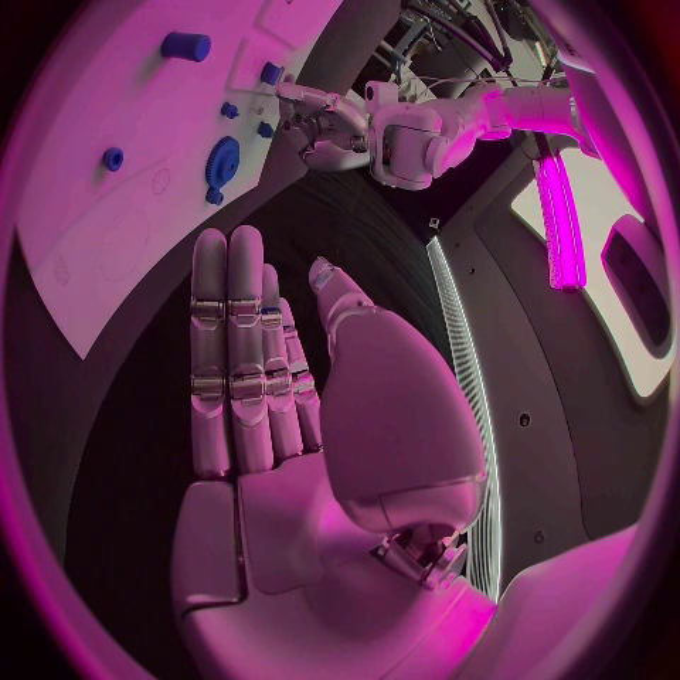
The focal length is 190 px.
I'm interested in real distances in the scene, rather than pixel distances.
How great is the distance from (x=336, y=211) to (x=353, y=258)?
1.413ft

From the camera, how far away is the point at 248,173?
283 millimetres

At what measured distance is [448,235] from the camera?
89.48 inches

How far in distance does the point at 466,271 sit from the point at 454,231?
2.519ft

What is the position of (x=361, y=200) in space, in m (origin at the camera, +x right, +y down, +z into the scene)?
(0.297, -1.202, 1.846)

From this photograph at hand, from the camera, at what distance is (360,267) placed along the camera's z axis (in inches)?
47.56

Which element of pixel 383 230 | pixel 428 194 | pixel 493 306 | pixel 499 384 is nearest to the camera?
pixel 499 384

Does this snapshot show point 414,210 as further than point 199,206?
Yes

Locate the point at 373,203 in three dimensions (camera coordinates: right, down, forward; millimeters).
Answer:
(466, -1309, 2048)

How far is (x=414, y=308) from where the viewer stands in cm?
140.8

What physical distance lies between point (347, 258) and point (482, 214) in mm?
2081

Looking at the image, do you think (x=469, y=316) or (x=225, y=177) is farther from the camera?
(x=469, y=316)

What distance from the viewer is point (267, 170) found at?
0.356 metres

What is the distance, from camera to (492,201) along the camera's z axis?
169.2 cm

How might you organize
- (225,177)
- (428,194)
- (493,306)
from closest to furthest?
(225,177) → (493,306) → (428,194)

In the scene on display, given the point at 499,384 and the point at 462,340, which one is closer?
the point at 499,384

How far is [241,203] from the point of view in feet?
1.120

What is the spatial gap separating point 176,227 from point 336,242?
3.528 ft

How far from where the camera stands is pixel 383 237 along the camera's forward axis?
169.4 cm

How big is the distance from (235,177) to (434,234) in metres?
3.088

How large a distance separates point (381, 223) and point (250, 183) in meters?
1.853

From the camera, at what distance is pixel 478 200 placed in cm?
193.6

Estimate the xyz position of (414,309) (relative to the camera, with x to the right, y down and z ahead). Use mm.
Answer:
(619, -187, 1401)
